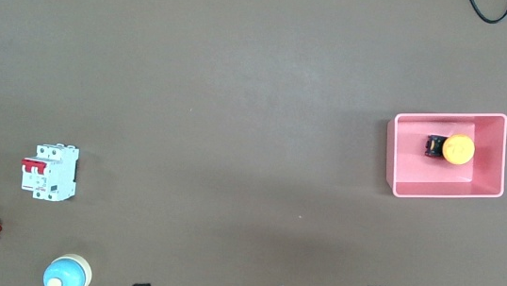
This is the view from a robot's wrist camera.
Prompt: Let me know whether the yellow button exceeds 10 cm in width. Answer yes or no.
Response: No.

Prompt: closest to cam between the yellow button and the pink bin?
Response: The yellow button.

